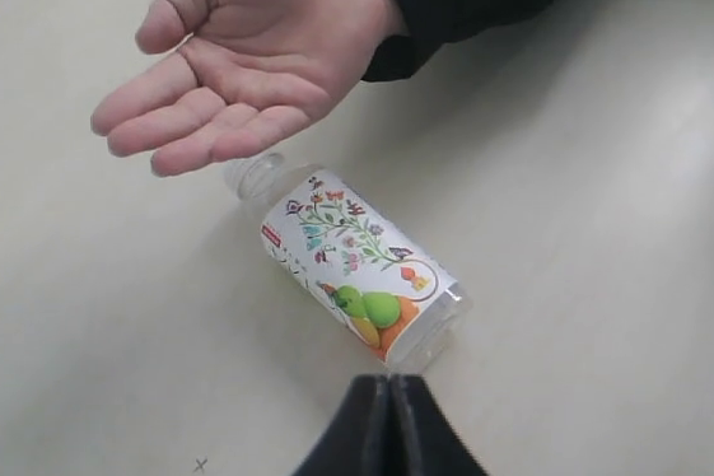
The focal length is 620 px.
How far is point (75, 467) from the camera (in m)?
0.372
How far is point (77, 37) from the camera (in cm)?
51.3
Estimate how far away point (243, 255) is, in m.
0.429
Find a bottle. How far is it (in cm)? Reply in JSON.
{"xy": [381, 285], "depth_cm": 35.2}
